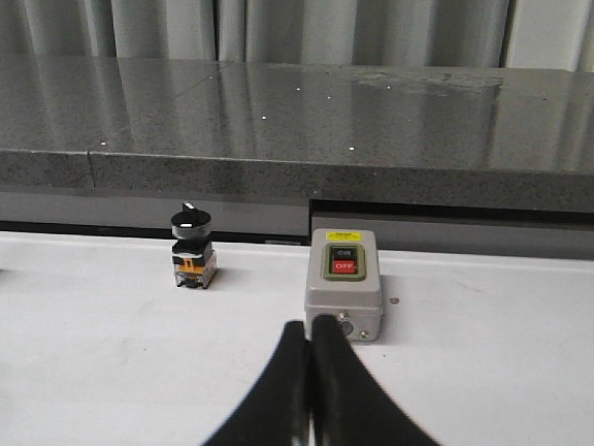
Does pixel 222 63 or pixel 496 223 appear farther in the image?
pixel 222 63

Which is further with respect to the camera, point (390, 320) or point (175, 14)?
point (175, 14)

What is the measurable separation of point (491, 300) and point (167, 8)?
91.4 cm

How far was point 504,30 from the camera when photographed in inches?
41.24

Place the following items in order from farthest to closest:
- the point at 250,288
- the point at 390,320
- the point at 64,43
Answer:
the point at 64,43, the point at 250,288, the point at 390,320

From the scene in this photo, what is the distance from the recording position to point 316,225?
538 mm

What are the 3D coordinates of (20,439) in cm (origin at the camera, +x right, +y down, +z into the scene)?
(-17.0, 13.3, 32.0)

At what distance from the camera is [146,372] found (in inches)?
14.69

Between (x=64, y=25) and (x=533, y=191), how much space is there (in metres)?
1.06

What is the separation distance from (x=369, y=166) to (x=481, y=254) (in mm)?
156

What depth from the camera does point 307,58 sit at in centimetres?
111.6

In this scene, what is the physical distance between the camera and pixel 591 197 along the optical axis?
0.47 meters

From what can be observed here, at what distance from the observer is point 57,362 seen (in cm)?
38.1

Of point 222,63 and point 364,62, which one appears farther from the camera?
point 364,62

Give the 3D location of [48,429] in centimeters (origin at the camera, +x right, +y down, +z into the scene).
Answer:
(-15.6, 13.0, 32.6)

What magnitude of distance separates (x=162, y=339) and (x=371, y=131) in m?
0.34

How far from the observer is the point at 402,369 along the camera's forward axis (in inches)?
14.69

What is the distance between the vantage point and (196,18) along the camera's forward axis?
1.05m

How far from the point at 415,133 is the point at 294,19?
61.4 centimetres

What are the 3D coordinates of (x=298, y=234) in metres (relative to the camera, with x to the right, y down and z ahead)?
(0.002, 0.013, 0.546)

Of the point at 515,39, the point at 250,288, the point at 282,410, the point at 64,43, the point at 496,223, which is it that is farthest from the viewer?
the point at 64,43

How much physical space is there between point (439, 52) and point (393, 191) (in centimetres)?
69.8

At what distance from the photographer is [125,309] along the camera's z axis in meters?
0.44
